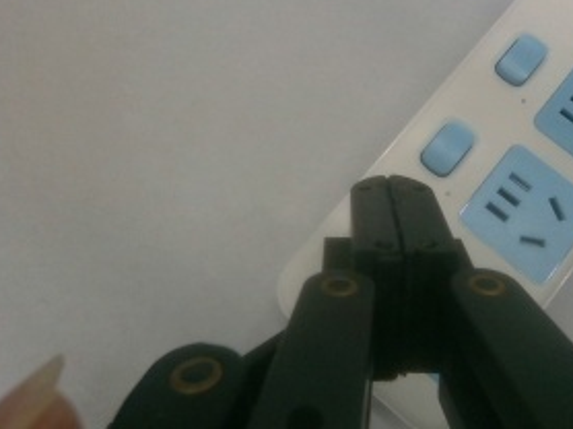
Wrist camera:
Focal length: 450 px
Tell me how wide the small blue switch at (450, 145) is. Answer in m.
0.011 meters
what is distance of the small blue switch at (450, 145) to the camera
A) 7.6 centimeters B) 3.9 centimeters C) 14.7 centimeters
C) 14.7 centimeters
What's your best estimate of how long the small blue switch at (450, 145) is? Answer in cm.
1.9 centimeters
